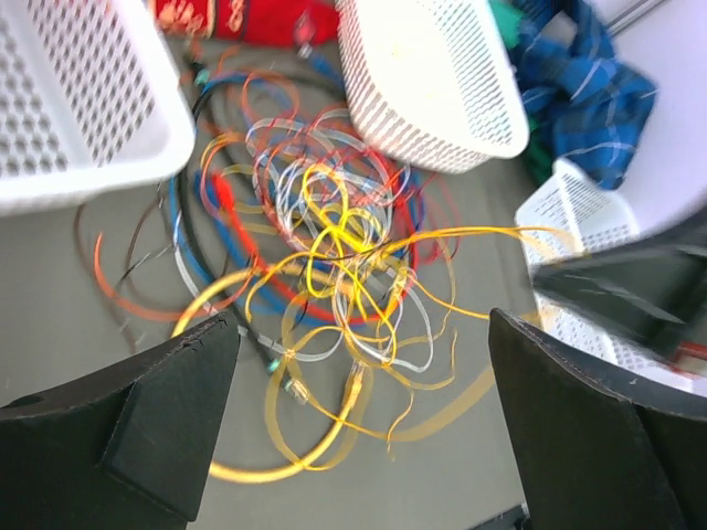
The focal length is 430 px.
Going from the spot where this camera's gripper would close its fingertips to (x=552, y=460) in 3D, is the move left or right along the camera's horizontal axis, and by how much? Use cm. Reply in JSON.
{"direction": "right", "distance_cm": 4.4}

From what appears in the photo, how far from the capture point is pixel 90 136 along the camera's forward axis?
308mm

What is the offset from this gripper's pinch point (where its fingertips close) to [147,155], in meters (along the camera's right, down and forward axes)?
(-0.133, -0.088, 0.118)

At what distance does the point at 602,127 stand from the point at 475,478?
0.571 metres

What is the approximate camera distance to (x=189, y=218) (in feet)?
1.161

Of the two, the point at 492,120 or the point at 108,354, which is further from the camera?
the point at 492,120

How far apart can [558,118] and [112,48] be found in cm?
64.6

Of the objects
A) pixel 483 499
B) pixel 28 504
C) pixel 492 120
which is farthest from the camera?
pixel 492 120

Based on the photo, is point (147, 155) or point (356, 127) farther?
point (356, 127)

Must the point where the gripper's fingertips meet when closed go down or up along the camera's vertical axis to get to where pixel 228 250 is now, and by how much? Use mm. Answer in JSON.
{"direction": "up", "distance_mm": 32}

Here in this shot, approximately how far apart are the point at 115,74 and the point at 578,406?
32.4 centimetres

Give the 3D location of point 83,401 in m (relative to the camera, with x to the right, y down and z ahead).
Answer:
(-0.048, 0.023, 0.074)

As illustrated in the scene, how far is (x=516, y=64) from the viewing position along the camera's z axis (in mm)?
666

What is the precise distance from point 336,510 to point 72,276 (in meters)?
0.267

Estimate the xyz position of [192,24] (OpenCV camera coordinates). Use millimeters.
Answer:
(-158, -229, 406)

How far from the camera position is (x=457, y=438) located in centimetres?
45.8

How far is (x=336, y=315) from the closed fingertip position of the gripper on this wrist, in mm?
264

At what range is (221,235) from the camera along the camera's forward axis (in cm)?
36.9

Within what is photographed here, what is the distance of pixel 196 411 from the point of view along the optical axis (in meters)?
0.112

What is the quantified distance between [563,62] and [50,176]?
66.0 centimetres

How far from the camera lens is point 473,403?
49.3 centimetres

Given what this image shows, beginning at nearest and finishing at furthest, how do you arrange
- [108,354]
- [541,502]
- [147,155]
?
[541,502], [147,155], [108,354]

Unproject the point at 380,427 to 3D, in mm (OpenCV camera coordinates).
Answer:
(20, 152, 403)

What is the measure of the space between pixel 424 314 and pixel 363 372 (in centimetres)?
11.9

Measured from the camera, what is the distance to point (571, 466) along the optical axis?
8.9 cm

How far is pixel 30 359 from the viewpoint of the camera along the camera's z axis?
0.857 ft

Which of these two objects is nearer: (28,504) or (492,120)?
(28,504)
